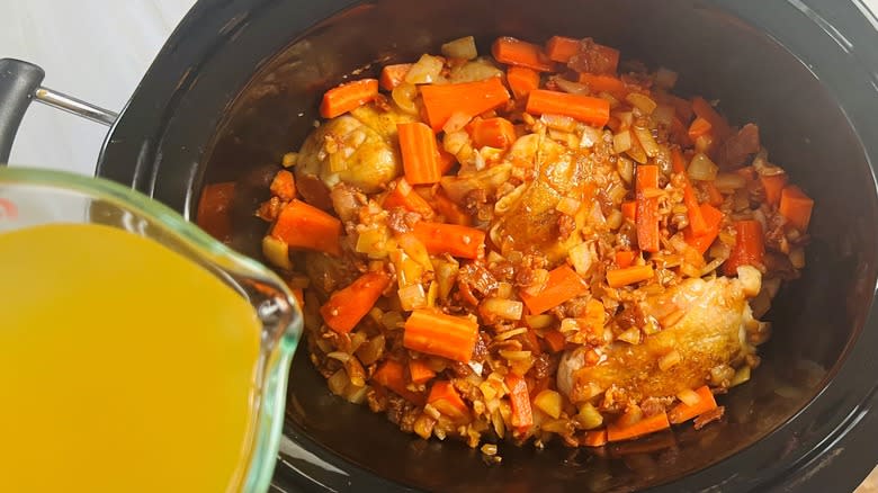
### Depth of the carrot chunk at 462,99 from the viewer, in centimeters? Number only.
56.7

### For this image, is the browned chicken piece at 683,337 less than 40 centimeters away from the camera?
No.

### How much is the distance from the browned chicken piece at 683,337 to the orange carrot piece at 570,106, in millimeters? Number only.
120

